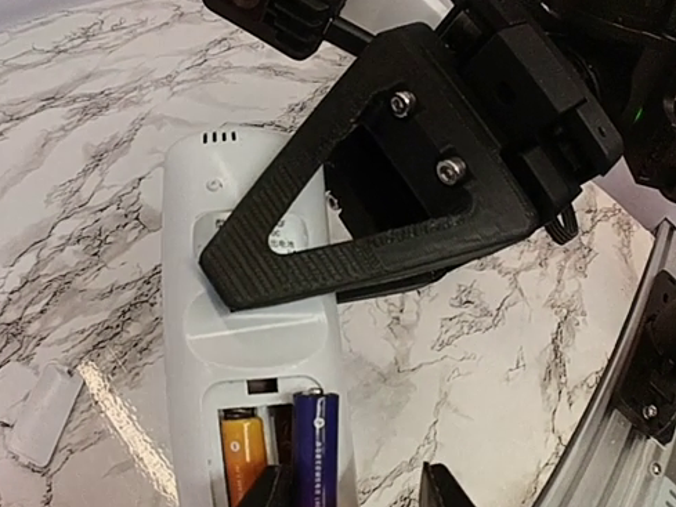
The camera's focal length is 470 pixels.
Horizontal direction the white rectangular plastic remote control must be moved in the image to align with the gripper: right.
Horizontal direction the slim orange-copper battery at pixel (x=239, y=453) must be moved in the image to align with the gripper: right.
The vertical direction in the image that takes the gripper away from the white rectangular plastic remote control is down.
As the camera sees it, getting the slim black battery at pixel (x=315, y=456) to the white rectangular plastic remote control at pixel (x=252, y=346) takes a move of 1.5 centimetres to the left, 2.1 centimetres up and 1.3 centimetres forward.
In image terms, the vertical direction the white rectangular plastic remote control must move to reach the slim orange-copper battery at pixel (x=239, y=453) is down.
